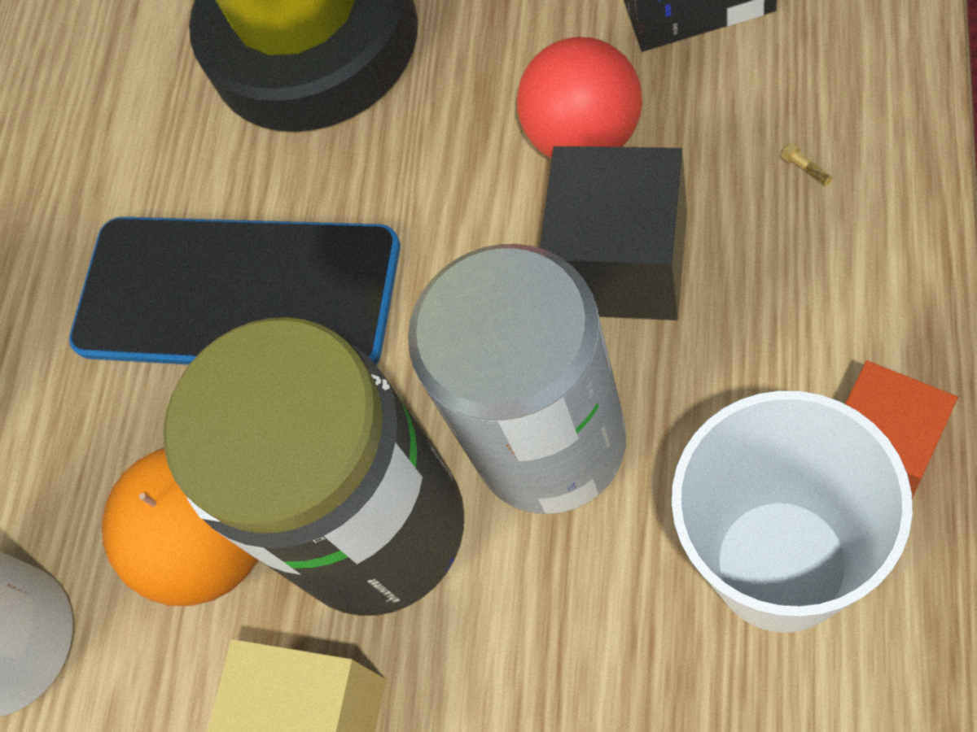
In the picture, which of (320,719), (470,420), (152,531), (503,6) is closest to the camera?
(470,420)

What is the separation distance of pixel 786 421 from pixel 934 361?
0.366 ft

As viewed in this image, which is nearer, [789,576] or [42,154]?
[789,576]

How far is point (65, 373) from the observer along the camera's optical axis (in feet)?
1.914

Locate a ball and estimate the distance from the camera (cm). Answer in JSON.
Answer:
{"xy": [579, 96], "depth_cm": 52.7}

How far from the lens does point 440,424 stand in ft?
1.762

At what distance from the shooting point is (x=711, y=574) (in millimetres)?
400

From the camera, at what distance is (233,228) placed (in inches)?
23.14

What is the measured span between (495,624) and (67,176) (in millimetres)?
326

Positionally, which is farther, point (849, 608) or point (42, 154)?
point (42, 154)

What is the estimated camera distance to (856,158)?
21.64 inches

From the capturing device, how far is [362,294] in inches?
22.06

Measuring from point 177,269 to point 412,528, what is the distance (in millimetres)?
211

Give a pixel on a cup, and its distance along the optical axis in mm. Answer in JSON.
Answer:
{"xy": [791, 507], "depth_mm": 490}

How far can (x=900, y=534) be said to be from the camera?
0.393 metres

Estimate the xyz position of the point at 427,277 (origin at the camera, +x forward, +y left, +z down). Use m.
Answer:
(0.567, 0.028, -0.041)

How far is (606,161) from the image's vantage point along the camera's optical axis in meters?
0.510

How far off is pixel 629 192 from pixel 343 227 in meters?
0.147

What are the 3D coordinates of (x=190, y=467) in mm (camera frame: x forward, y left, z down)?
(397, 96, 33)
